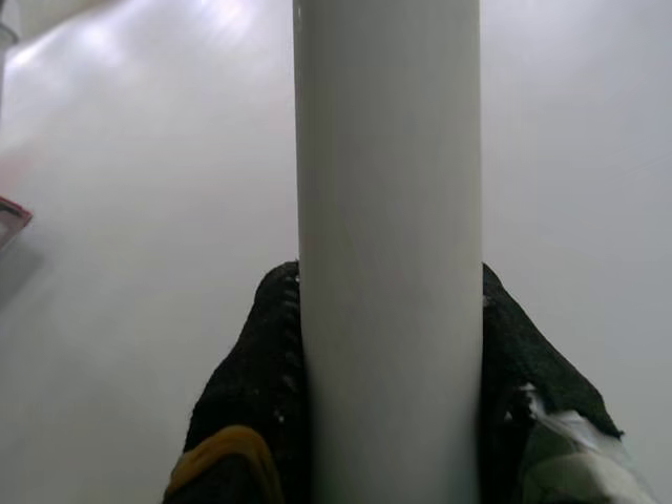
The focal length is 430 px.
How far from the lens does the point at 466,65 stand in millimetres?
59

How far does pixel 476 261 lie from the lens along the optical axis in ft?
0.209

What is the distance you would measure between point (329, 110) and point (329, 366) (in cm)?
3.6

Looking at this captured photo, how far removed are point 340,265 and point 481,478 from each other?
0.125 feet

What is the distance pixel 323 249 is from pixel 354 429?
2.6cm

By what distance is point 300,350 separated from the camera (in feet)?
0.214

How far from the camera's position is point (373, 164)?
5.7 centimetres

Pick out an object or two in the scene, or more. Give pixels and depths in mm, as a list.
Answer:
- smooth white round table leg (389, 210): 56 mm

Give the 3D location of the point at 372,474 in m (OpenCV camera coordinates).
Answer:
(0.005, 0.032, 0.060)

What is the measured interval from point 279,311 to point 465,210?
1.29 inches

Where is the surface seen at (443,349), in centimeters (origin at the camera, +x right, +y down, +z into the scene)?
(1.5, 1.4, 5.9)

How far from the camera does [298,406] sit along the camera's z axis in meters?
0.059

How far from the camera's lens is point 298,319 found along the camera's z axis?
2.72 inches

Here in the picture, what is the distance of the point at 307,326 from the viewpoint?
6.4cm

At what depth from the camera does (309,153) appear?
6.2cm
